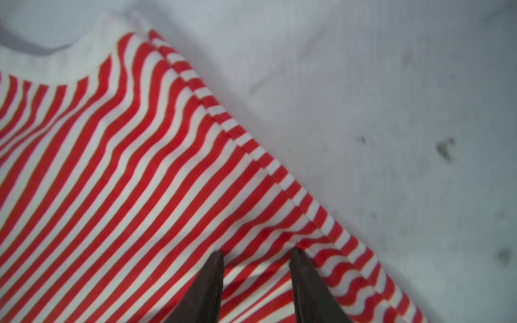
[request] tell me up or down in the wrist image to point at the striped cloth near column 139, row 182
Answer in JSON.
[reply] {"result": "up"}
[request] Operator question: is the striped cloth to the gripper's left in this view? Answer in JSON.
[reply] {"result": true}
